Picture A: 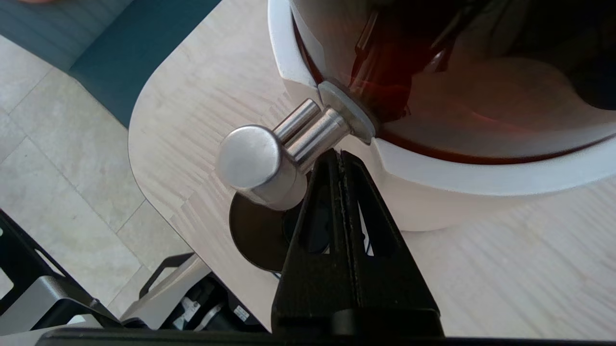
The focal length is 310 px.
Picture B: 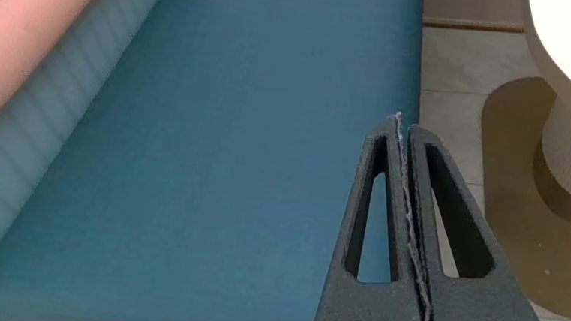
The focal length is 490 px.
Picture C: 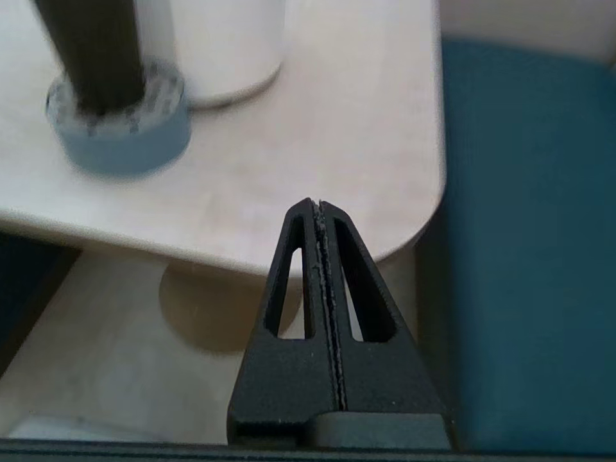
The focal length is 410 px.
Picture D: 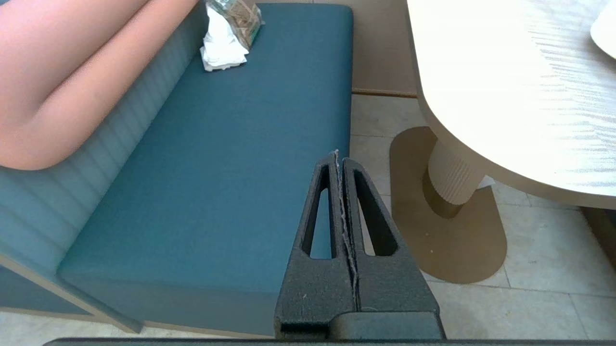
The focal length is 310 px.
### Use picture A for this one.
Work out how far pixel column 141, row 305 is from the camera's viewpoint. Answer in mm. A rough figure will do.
905 millimetres

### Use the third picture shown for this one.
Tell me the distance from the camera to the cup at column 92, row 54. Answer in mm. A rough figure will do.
305 millimetres

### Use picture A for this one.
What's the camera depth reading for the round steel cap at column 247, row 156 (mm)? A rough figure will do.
114 millimetres

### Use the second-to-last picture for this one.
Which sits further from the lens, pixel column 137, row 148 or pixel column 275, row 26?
pixel column 275, row 26

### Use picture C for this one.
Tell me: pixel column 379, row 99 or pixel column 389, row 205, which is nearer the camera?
pixel column 389, row 205

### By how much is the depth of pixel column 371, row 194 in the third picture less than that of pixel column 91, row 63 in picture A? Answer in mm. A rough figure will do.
548 millimetres

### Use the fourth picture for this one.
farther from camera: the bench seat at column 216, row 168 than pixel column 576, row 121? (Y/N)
Y

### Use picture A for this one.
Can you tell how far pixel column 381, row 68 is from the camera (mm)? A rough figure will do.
94 millimetres

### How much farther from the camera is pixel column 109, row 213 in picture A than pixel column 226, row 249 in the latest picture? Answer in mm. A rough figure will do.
761 millimetres

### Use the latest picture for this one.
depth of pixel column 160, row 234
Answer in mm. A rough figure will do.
619 millimetres

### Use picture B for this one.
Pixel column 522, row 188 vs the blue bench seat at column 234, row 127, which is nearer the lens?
the blue bench seat at column 234, row 127

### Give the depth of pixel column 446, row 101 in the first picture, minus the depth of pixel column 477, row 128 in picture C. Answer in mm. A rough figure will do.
-894 millimetres

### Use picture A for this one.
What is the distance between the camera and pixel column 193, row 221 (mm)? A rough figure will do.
397 millimetres

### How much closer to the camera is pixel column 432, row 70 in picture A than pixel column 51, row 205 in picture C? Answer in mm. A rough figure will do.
252 millimetres

